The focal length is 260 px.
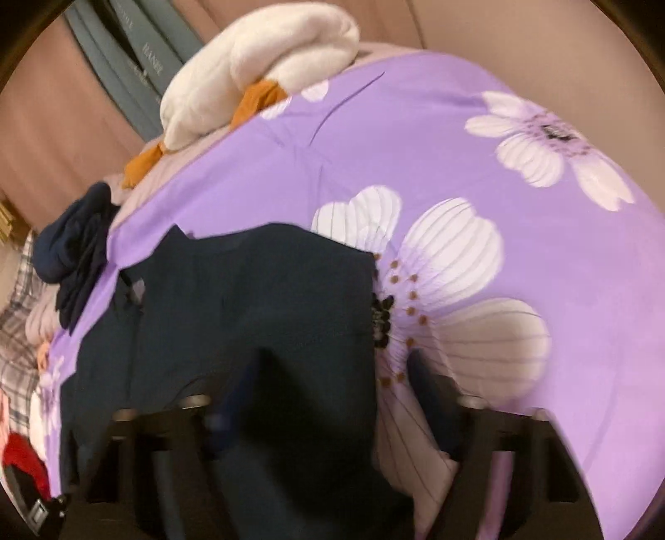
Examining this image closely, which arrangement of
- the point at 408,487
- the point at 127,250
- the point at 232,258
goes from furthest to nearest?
1. the point at 127,250
2. the point at 232,258
3. the point at 408,487

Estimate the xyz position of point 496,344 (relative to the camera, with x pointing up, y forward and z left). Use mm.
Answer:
(-33, 118, -92)

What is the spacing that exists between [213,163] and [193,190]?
56 mm

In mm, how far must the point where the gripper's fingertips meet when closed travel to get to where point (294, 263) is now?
76

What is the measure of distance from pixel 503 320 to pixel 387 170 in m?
0.177

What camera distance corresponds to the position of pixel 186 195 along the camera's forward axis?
14.16 inches

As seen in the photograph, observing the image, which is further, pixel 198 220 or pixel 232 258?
pixel 198 220

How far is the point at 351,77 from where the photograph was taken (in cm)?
30.7

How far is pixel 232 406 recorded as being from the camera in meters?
0.075

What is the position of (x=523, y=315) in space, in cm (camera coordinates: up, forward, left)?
(-1.8, 11.8, -11.2)

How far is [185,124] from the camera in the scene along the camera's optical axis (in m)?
0.395

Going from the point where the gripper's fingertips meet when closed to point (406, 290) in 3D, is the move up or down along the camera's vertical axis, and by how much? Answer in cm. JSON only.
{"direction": "up", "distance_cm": 3.3}

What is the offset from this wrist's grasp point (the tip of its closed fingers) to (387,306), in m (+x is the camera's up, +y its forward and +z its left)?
(0.023, 0.030, -0.034)

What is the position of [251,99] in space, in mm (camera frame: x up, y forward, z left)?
(324, 344, 139)

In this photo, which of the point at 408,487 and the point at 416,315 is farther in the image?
the point at 416,315

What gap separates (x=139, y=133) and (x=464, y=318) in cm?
128.7

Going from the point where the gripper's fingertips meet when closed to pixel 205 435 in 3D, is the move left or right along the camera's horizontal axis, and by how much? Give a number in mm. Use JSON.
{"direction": "left", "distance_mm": 39}

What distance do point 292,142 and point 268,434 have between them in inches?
14.25

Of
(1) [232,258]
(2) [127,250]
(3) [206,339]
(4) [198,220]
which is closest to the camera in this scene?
(3) [206,339]

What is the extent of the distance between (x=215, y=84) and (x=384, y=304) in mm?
486

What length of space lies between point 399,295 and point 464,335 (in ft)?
0.161

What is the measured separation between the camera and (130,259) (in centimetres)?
37.5

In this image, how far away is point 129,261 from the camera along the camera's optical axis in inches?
14.73

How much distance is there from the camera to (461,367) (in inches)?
4.76

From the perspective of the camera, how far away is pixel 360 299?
0.145 metres

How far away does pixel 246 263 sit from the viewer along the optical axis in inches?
7.81

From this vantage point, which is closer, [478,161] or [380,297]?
[380,297]
